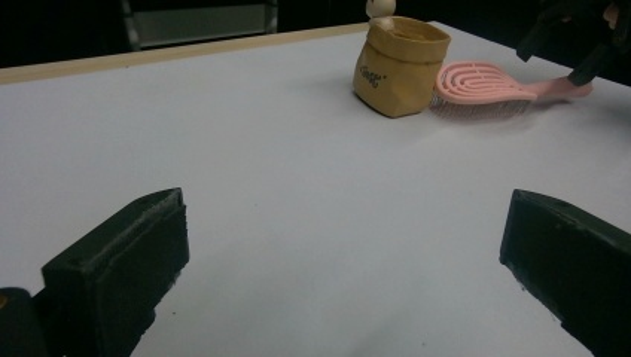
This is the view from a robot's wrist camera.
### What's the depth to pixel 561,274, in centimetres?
7.1 centimetres

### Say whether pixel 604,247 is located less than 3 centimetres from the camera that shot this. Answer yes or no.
no

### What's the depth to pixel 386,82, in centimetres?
30.7 centimetres

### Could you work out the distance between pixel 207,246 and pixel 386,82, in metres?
0.219 metres

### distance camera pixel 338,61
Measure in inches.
16.8 inches

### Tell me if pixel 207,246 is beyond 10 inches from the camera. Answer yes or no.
no

